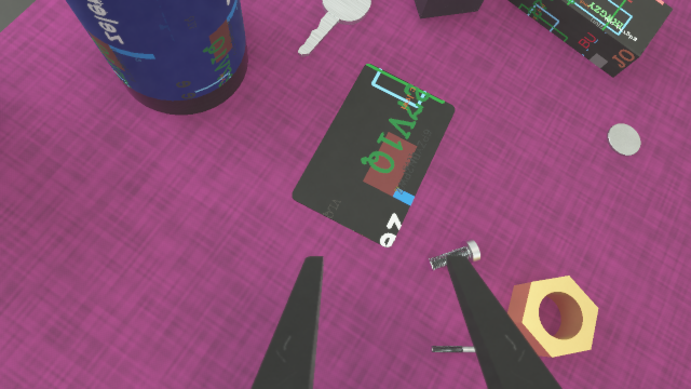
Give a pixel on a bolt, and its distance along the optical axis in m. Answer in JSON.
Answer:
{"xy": [464, 250], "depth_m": 0.212}

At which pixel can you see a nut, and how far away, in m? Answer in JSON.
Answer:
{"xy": [570, 311], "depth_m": 0.209}

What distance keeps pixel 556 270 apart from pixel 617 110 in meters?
0.102

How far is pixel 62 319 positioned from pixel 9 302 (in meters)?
0.023

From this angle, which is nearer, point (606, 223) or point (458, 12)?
point (606, 223)

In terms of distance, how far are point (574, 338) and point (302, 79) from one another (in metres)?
0.177

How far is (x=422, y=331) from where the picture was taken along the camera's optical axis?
0.207 metres

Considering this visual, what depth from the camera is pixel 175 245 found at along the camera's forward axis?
0.206 metres

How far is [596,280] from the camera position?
8.81 inches

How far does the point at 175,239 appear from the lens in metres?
0.206

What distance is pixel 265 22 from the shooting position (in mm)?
244

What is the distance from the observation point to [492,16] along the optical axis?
10.33 inches

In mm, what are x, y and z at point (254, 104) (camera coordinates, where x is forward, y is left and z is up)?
(230, 46, 46)

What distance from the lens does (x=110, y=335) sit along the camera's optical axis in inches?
7.57

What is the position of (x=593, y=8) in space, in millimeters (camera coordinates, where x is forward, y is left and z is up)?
(244, -133, 100)

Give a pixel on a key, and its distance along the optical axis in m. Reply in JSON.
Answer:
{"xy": [335, 16], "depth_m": 0.246}

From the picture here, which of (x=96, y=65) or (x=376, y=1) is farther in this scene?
(x=376, y=1)

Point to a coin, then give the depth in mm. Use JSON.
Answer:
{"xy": [623, 139], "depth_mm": 246}

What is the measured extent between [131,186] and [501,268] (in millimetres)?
180

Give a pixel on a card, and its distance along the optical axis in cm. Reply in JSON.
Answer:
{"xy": [375, 155], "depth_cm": 22.8}

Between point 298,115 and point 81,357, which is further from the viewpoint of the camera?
point 298,115

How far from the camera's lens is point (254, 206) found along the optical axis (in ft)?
0.705
